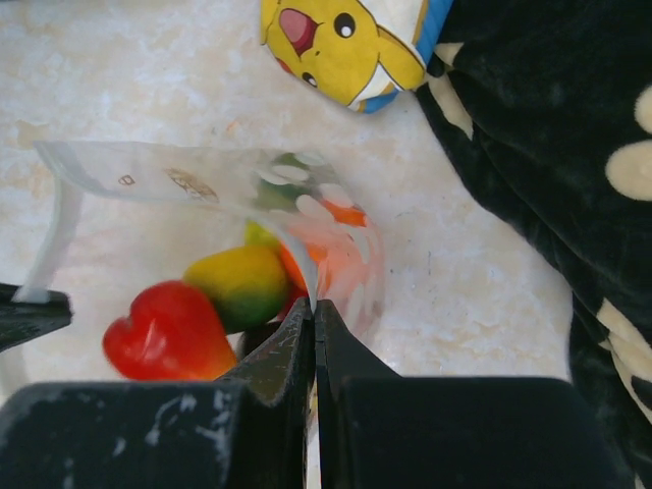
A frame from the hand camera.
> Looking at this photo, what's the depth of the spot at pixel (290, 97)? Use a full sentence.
From where the picture was taken, the spot at pixel (290, 97) is about 40.6 cm away.
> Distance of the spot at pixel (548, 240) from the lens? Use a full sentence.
From the lens, the spot at pixel (548, 240) is about 37.9 cm away.
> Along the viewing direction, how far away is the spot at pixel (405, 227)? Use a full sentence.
Relative to the camera, the spot at pixel (405, 227) sits at a depth of 40.2 cm.
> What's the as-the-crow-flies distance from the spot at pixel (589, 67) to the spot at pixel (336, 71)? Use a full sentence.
The Euclidean distance from the spot at pixel (589, 67) to the spot at pixel (336, 71) measures 19.3 cm.
